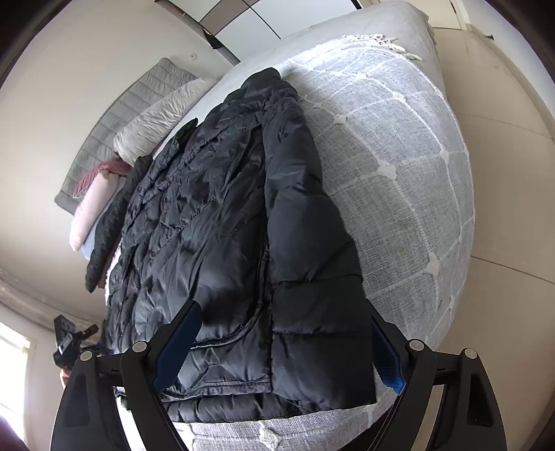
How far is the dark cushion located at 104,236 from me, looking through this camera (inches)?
27 inches.

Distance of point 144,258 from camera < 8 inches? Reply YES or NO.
NO.

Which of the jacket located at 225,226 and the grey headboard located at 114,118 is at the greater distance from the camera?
The grey headboard.

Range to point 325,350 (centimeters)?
7 centimeters.

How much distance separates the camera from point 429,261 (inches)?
4 inches.

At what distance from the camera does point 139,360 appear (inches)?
2 inches.

